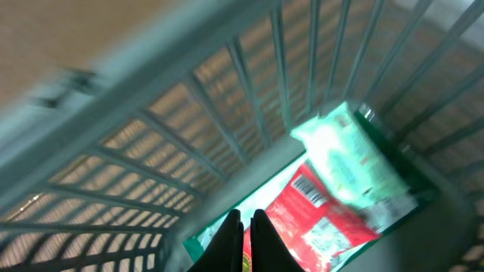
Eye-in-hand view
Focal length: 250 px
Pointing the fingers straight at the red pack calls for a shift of four inches to the right and six inches down.
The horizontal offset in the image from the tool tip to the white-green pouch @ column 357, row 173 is five inches to the right.
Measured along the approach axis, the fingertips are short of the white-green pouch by seven inches.
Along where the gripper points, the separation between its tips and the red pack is five inches.
